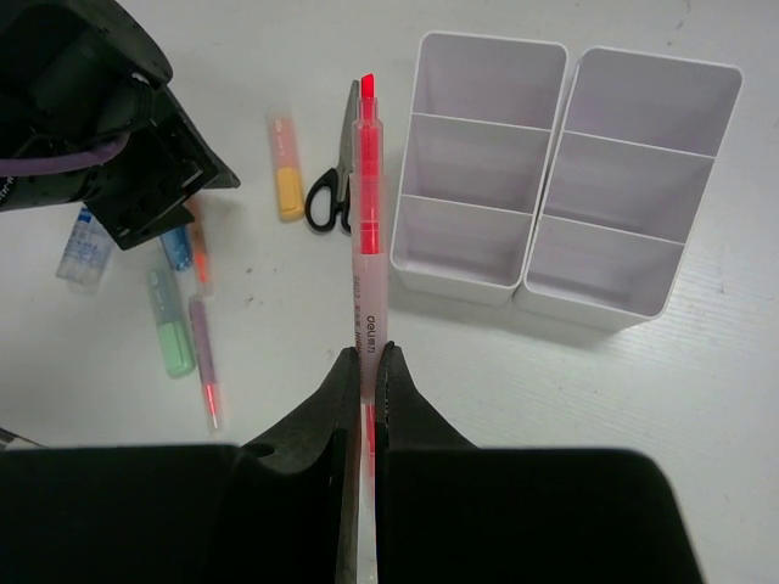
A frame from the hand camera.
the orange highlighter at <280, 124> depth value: 0.452 m
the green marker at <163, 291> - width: 0.025 m
